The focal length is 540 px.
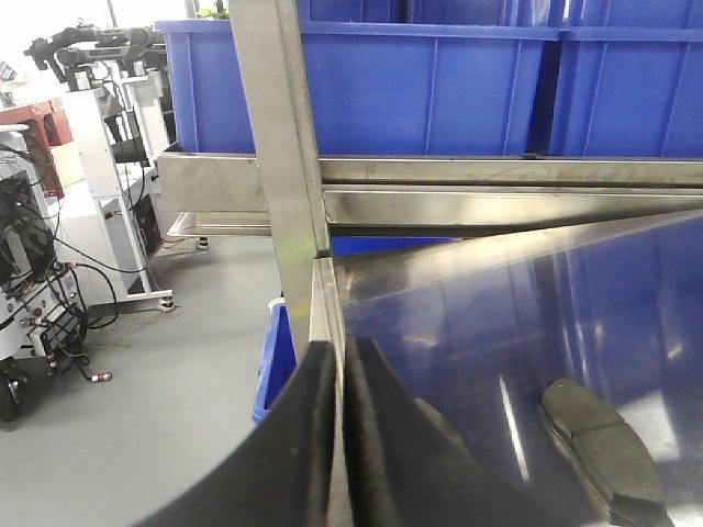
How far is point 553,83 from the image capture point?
70.8cm

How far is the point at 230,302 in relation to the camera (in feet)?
7.448

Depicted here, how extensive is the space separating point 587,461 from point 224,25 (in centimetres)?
54.9

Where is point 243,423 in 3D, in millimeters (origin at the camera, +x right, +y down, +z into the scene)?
(-271, 524, 1552)

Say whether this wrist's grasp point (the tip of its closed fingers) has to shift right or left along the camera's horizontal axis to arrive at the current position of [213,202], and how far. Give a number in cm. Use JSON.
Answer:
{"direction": "left", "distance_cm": 15.2}

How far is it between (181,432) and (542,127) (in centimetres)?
129.0

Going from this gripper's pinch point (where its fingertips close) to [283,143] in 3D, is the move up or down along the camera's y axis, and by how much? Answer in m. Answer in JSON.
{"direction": "up", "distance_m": 0.134}

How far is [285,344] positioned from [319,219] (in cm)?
46.2

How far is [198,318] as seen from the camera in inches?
85.26

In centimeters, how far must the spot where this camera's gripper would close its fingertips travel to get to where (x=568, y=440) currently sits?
24.7

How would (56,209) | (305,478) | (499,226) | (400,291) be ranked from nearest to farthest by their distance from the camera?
(305,478) < (400,291) < (499,226) < (56,209)

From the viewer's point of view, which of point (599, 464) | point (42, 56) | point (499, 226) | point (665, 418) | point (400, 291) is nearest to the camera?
point (599, 464)

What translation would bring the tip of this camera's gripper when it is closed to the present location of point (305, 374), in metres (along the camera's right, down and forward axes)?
(-0.006, -0.005, -0.021)

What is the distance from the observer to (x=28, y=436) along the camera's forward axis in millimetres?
1617

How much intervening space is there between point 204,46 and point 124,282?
1778 mm

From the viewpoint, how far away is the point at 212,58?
2.090 ft

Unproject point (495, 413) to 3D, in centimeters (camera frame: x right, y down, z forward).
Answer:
(9.9, 10.9, 34.3)

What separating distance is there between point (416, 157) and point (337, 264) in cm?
16.5

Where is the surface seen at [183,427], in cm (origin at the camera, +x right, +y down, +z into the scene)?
(-44.3, 53.9, 156.4)

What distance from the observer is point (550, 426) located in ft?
1.069

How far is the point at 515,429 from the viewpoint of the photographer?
0.328m

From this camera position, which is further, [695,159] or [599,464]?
[695,159]

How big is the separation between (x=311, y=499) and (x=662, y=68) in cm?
74.3

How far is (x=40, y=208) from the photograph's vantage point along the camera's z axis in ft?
6.162

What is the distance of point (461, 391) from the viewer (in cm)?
36.8

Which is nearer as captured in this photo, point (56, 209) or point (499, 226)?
point (499, 226)

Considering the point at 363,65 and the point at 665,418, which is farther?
the point at 363,65
